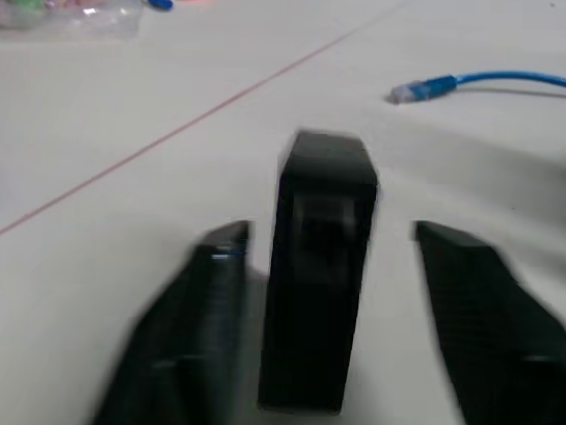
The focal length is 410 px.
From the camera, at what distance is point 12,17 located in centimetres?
31.1

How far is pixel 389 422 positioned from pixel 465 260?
4.3cm

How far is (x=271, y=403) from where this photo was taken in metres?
0.095

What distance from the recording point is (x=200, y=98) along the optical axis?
23.9 cm

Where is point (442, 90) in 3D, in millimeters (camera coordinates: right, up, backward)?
(97, 74, -244)

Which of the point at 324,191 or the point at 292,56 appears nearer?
the point at 324,191

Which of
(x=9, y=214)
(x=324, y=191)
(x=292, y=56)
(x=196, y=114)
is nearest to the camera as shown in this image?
(x=324, y=191)

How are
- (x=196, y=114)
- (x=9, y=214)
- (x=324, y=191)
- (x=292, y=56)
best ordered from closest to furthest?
(x=324, y=191)
(x=9, y=214)
(x=196, y=114)
(x=292, y=56)

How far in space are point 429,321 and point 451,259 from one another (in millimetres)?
23

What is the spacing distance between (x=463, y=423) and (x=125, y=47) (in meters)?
0.317

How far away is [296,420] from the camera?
0.317 feet

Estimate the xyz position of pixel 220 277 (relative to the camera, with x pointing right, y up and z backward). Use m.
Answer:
(-0.012, -0.013, -0.081)

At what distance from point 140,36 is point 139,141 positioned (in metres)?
0.158

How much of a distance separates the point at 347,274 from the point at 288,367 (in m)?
0.026

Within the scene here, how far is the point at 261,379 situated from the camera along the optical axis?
0.322 feet

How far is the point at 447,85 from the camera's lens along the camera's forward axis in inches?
9.66

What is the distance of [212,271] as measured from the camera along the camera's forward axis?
81 millimetres

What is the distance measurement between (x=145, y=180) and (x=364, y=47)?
20.9 cm

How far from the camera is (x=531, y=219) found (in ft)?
0.516

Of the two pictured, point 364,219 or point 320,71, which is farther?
point 320,71

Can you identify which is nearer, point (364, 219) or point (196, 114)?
point (364, 219)

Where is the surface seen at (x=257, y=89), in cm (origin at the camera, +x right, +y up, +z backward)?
(-1.6, 7.5, -24.8)

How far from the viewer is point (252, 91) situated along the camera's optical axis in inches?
9.67
